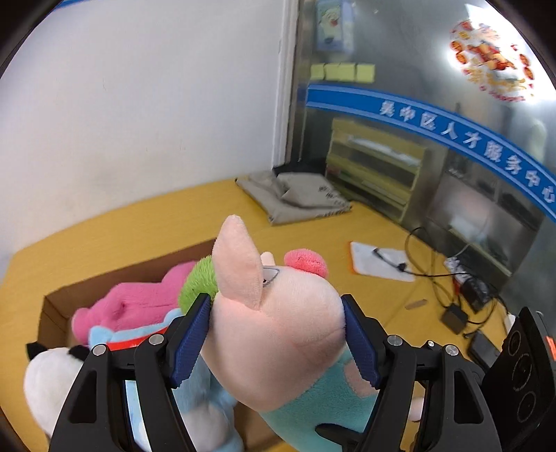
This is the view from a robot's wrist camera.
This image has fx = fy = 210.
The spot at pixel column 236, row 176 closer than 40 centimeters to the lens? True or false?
False
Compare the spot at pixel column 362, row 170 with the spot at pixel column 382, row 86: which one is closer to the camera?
The spot at pixel column 382, row 86
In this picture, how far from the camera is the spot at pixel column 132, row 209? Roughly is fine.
61 centimeters
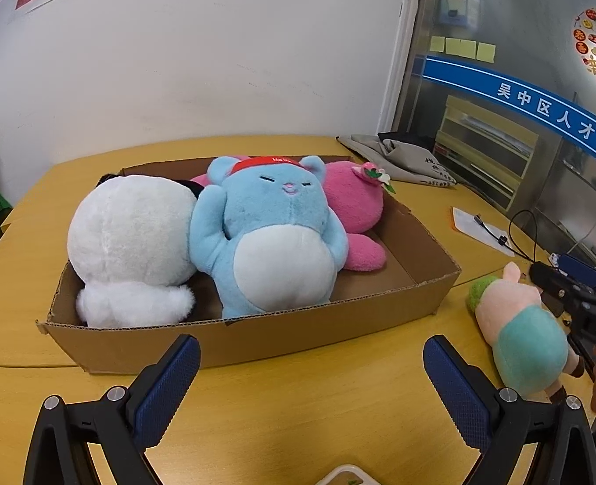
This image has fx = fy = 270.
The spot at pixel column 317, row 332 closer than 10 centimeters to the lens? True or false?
False
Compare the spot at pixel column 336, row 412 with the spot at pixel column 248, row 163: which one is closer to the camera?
The spot at pixel column 336, row 412
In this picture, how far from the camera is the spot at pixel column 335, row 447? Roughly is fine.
18 centimeters
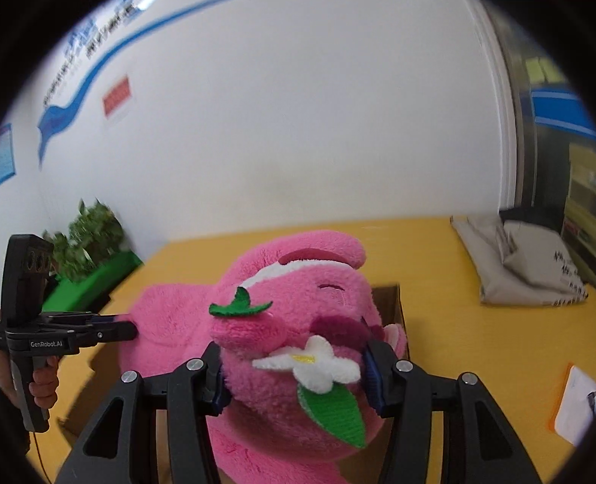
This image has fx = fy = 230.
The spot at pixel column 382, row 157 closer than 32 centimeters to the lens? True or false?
False
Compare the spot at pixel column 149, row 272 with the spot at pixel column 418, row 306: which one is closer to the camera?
The spot at pixel column 418, row 306
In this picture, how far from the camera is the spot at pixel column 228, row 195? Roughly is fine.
76 centimeters
